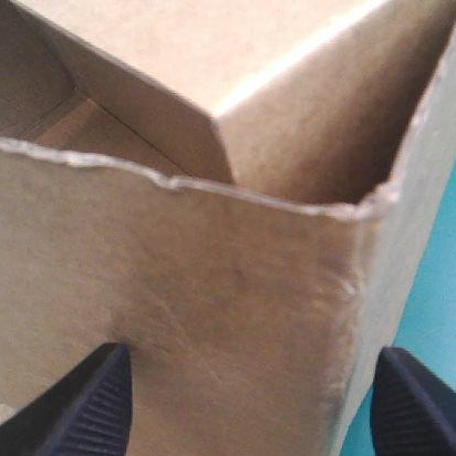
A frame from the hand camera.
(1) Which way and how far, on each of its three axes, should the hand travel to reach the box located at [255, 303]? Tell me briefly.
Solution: Head 0.0 cm right, 2.8 cm up and 1.6 cm back.
